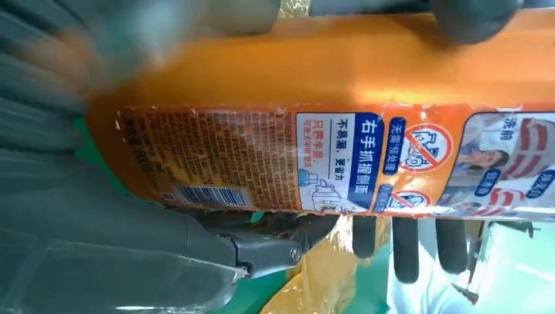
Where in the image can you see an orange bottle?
(314, 72)

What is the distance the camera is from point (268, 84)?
8.3 cm

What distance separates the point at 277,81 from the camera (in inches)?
3.24

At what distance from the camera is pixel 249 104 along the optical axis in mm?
84

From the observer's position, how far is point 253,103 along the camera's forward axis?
8.4cm

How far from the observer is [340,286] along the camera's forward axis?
0.531 m

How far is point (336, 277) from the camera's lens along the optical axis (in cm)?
50.2

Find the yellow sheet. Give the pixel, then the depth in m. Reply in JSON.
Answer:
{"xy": [321, 281], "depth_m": 0.460}

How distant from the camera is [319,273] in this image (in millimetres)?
445

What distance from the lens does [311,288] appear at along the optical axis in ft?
1.444
